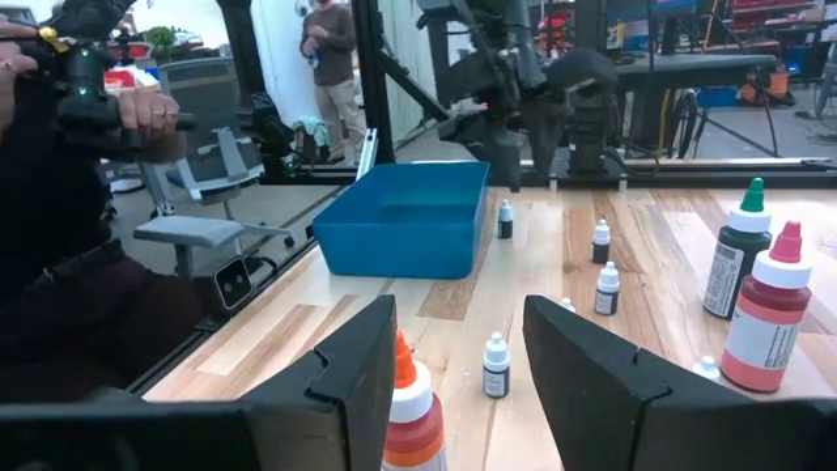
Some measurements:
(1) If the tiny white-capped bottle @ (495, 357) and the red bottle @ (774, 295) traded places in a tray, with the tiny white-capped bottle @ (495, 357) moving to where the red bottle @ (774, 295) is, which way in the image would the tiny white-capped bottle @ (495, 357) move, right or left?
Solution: right
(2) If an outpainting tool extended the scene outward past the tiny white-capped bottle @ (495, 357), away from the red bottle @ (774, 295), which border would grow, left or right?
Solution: left
